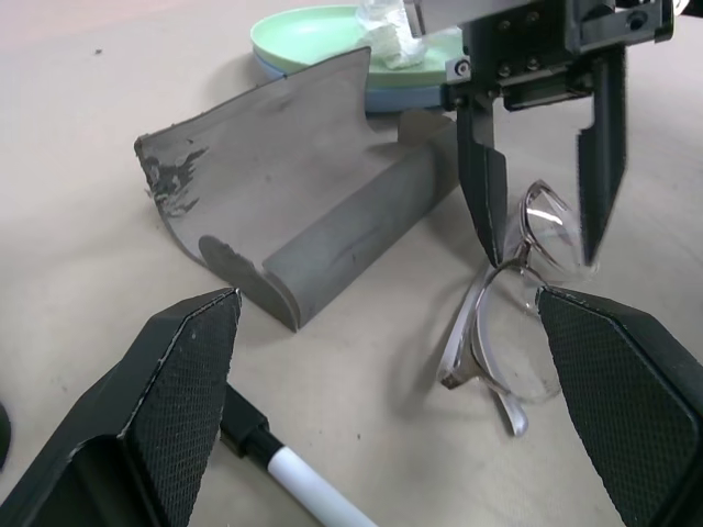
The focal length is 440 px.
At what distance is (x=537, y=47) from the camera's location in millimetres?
156

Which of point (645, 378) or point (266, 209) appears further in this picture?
point (266, 209)

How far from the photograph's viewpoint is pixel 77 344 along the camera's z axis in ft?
0.529

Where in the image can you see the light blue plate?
(399, 99)

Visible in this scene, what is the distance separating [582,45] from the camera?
149mm

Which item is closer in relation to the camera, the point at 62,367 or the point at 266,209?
the point at 62,367

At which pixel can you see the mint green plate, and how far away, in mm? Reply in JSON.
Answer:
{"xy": [312, 27], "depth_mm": 396}

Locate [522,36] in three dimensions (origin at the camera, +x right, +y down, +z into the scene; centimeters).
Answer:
(6.3, -8.5, 15.8)

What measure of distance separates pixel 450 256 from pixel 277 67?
19.3cm

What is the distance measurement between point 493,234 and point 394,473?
4.14 inches

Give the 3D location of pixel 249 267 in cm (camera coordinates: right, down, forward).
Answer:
(-3.7, 0.1, 15.8)

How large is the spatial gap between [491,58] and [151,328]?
16.1 cm

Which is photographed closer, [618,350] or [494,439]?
[618,350]

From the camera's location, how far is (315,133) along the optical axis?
251mm

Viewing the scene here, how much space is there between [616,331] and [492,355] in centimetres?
8.8

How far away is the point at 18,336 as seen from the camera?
0.164m

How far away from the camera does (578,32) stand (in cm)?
14.8

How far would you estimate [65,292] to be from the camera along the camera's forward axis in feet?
0.587

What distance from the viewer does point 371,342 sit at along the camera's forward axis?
161mm
